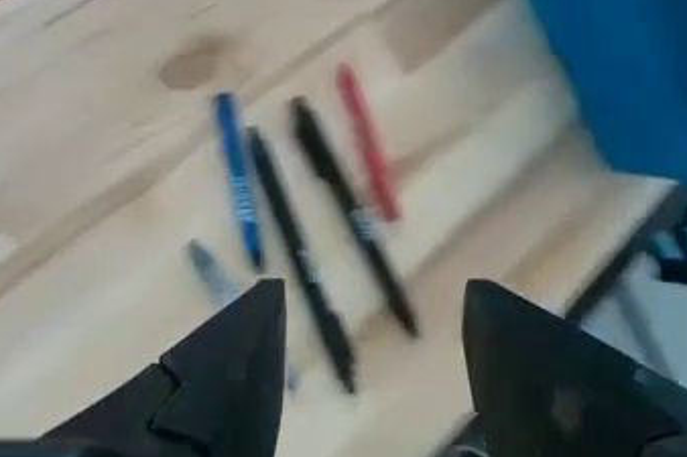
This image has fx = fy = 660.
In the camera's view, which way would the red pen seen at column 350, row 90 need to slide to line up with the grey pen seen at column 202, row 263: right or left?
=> left
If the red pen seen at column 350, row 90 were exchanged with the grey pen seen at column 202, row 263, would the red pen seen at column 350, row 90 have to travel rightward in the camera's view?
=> no
